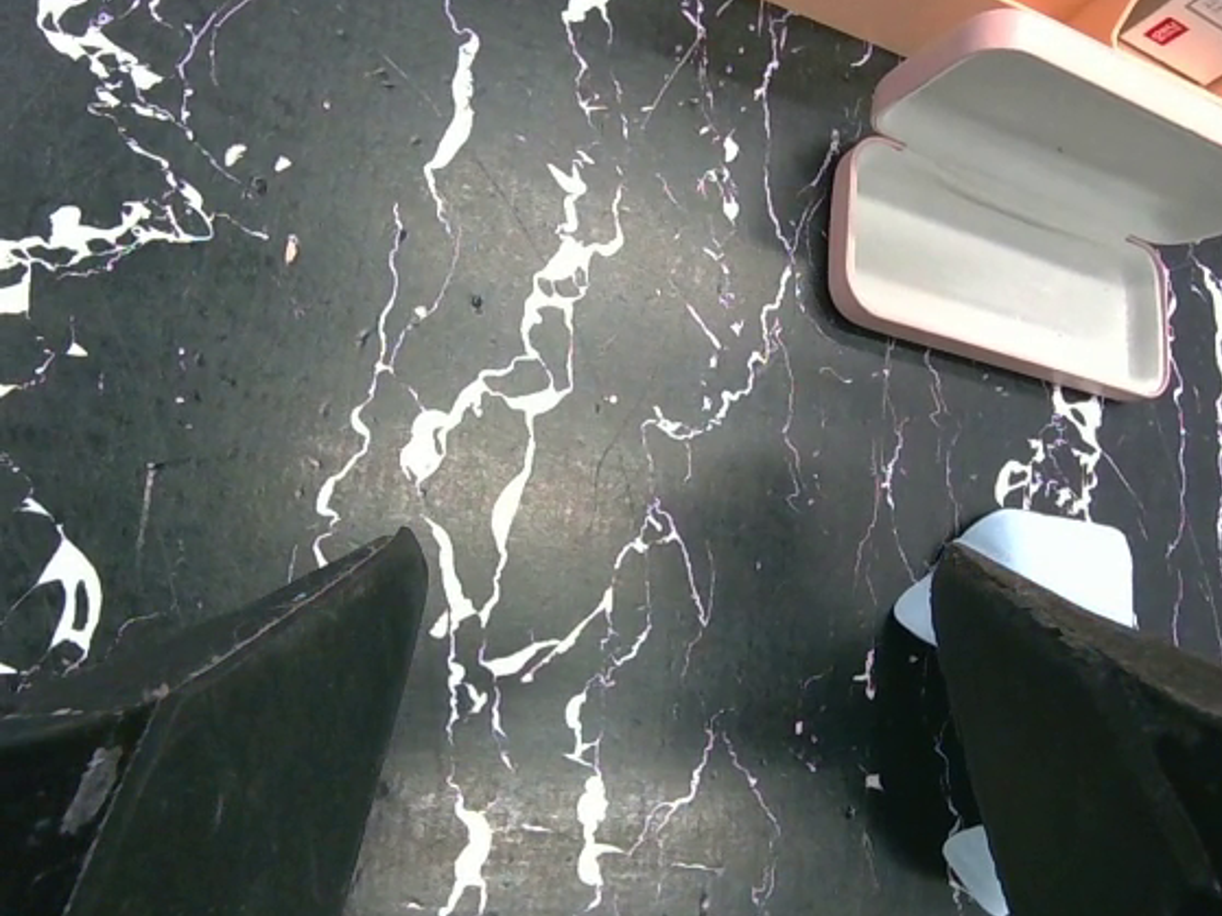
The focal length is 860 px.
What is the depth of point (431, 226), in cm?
24.7
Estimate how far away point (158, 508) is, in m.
0.207
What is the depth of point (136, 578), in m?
0.203
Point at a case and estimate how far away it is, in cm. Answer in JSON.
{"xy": [1037, 154], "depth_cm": 30.8}
